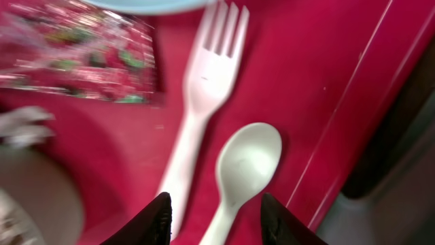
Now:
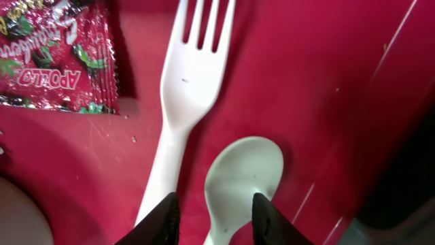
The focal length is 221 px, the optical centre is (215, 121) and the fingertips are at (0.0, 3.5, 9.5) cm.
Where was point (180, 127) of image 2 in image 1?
[200, 115]
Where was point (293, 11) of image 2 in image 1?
[290, 28]
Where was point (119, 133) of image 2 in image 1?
[149, 120]
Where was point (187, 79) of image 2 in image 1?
[207, 78]
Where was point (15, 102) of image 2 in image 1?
[69, 92]
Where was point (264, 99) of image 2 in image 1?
[267, 93]
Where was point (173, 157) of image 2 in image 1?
[193, 139]
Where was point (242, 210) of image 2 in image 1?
[248, 186]
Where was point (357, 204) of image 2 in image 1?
[340, 182]
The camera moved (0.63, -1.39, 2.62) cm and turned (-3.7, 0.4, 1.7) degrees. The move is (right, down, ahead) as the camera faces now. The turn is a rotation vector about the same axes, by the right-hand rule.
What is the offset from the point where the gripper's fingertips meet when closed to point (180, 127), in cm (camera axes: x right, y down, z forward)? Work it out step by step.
In image 1: (200, 115)
Lens distortion: small
With the camera's turn undone = (200, 115) rotated by (3.7, -0.4, -1.7) degrees = (198, 101)
Parallax in y = 101 - 127 = -26 px
Pixels from centre = 101 - 121 = -20 px
Depth = (focal length * move down - pixels from centre * move ahead) / parallax = (221 * (-1.39) - (-20) * 2.62) / (-26) = (-307.19 - (-52.4)) / (-26) = -254.79 / (-26) = 9.8 cm
Right of the camera = (x - centre x) * depth / focal length = (180 - 215) * 9.8 / 221 = -1.6 cm
Down from the camera = (y - centre y) * depth / focal length = (127 - 121) * 9.8 / 221 = 0.3 cm
From the fingertips = (right, down, depth) - fingertips = (-1.6, 0.3, 9.8) - (0.0, 3.5, 9.5) = (-1.6, -3.2, 0.3) cm
If I closed now, would that point be between the fingertips? no
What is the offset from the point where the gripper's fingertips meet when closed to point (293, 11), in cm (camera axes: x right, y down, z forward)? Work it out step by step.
In image 1: (290, 28)
Lens distortion: small
With the camera's turn undone = (290, 28) rotated by (3.7, -0.4, -1.7) degrees = (287, 9)
Parallax in x = 287 - 293 = -6 px, too small to triangulate
Depth ≈ 8.4 cm
Right of the camera = (x - centre x) * depth / focal length = (293 - 215) * 8.4 / 221 = 3.0 cm
Down from the camera = (y - centre y) * depth / focal length = (11 - 121) * 8.4 / 221 = -4.2 cm
From the fingertips = (right, down, depth) - fingertips = (3.0, -4.2, 8.4) - (0.0, 3.5, 9.5) = (3.0, -7.7, -1.1) cm
If I closed now, would that point be between the fingertips? no
